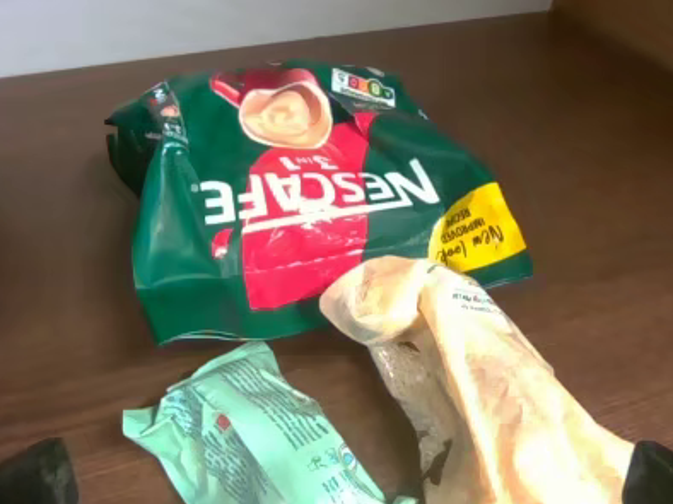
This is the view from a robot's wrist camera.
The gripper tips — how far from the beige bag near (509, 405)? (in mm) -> ~138 millimetres
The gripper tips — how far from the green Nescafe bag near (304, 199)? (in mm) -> ~201 millimetres
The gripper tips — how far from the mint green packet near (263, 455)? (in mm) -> ~128 millimetres
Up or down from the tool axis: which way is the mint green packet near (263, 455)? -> down
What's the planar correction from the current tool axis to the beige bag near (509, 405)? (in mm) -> 62 millimetres to the right, 69 millimetres down
